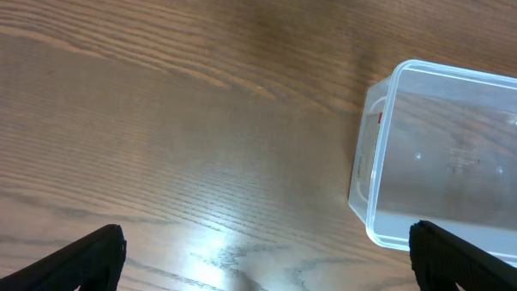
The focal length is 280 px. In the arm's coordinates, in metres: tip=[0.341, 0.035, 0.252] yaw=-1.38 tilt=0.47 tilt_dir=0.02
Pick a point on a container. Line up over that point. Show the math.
Container: at (450, 170)
Spot straight below the gripper: (257, 164)
Error right in the image ≈ 0.262 m
Error up in the image ≈ -0.007 m
Image right, in the arm's axes = (cos(yaw), sin(yaw)) = (cos(-1.38), sin(-1.38)) = (0.190, -0.982)
Image up, in the arm's axes = (-sin(yaw), cos(yaw)) = (0.982, 0.190)
Move = error right * image right + error up * image up = 0.262 * (0.190, -0.982) + (-0.007) * (0.982, 0.190) = (0.043, -0.259) m
Target = tip + move = (0.341, 0.035) + (0.043, -0.259) = (0.384, -0.224) m
Length of the move = sqrt(0.043^2 + (-0.259)^2) = 0.263 m
Lined up to begin with (within 0.02 m)? 0.263 >= 0.02, so no
